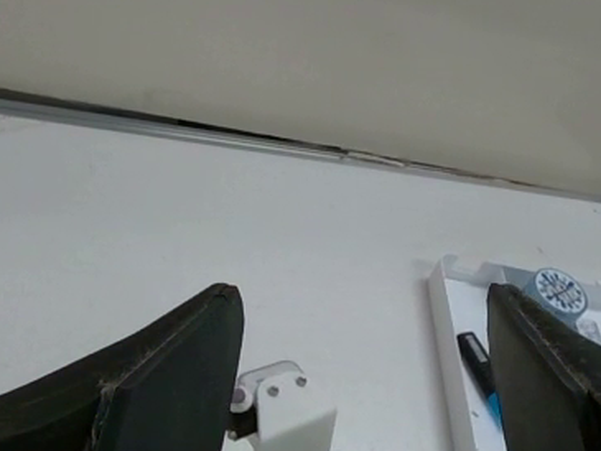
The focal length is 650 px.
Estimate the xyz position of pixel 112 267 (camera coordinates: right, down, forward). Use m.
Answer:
(-0.163, 0.037, 0.595)

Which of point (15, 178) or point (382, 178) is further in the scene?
point (382, 178)

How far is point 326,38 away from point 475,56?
190 mm

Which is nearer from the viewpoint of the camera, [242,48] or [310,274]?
[310,274]

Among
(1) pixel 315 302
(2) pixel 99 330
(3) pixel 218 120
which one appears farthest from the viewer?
(3) pixel 218 120

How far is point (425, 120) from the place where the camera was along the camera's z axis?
83.0 cm

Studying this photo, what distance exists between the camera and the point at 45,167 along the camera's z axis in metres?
0.660

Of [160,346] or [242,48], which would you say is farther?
[242,48]

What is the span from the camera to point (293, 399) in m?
0.340

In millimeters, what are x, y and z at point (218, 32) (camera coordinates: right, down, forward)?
(-87, -208, 708)

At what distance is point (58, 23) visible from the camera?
680 millimetres

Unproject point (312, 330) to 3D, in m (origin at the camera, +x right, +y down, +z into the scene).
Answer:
(0.012, 0.098, 0.607)

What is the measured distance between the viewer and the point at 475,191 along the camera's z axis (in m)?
0.855

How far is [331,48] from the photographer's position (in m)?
0.739

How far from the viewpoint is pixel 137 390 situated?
9.2 centimetres

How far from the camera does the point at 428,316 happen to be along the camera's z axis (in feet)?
2.171

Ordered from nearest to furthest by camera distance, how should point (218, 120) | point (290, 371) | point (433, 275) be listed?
1. point (290, 371)
2. point (433, 275)
3. point (218, 120)

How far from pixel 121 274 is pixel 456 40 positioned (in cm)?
46.2

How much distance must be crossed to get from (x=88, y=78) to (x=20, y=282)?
0.264 m

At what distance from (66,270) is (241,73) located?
300 mm

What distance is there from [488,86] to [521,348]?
759 mm

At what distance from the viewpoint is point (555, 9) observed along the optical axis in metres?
0.740

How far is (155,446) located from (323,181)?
2.235 feet
